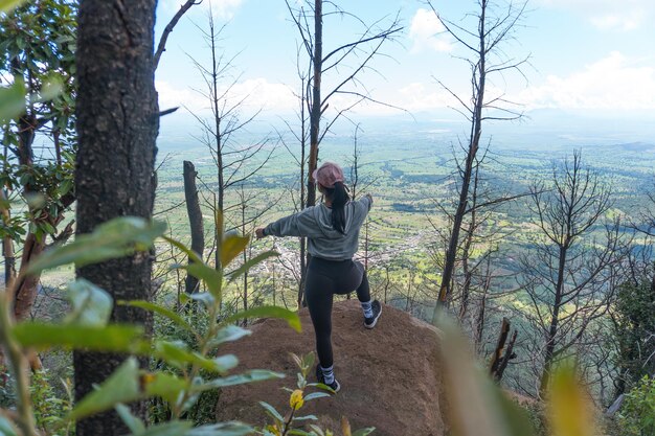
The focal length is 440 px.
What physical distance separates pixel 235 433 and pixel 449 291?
29.0 feet

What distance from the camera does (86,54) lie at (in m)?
1.07

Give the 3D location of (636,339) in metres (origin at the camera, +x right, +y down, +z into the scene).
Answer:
(7.55, 2.97, 10.68)

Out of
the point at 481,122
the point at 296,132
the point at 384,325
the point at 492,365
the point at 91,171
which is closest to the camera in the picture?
the point at 91,171

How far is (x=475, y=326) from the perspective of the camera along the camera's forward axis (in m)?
8.45

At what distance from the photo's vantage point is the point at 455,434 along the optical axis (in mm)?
215

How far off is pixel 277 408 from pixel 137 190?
309cm

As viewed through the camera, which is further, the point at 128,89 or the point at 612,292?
the point at 612,292

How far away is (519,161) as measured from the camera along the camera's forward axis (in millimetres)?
47281

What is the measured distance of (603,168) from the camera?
47.4 m

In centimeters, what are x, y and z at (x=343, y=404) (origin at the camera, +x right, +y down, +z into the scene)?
(14, 163, 382)

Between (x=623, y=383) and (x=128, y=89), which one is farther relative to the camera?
(x=623, y=383)

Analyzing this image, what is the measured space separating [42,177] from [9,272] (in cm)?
143

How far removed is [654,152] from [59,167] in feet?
259

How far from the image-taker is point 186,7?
4.09 m

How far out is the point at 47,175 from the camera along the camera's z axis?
3.02 metres

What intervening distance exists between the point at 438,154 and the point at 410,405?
5112 centimetres

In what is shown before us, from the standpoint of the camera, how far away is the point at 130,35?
3.58 feet

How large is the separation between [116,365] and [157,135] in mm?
625

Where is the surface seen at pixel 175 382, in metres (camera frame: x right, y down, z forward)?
(-0.16, 0.17, 0.46)

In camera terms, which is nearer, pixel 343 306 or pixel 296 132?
pixel 343 306

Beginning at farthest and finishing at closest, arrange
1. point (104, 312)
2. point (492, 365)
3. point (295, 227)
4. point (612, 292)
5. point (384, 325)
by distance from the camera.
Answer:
point (612, 292), point (384, 325), point (295, 227), point (492, 365), point (104, 312)

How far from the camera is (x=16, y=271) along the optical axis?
3.87 meters
